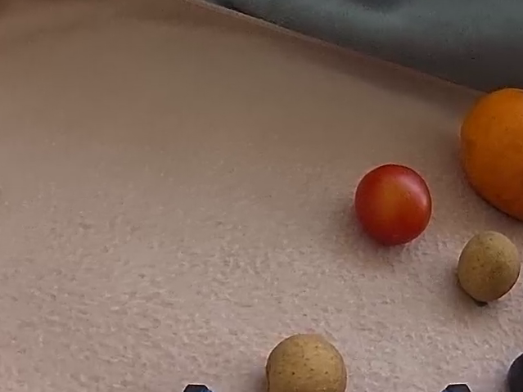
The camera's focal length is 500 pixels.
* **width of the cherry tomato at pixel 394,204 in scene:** 31 millimeters
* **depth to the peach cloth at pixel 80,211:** 166 millimeters
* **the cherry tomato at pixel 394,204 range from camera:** 195 millimeters
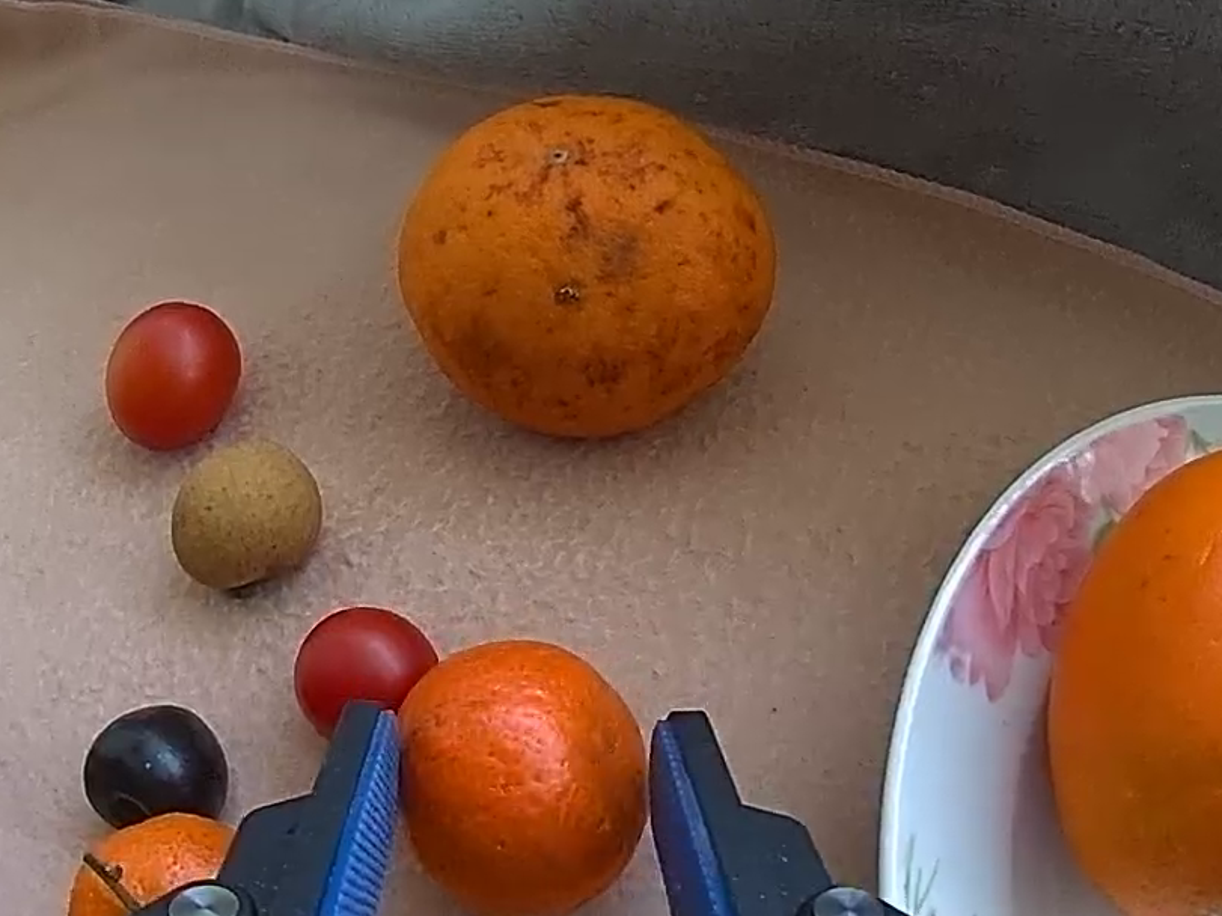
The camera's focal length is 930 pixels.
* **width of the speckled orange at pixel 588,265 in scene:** 67 millimeters
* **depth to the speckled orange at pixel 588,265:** 156 millimeters
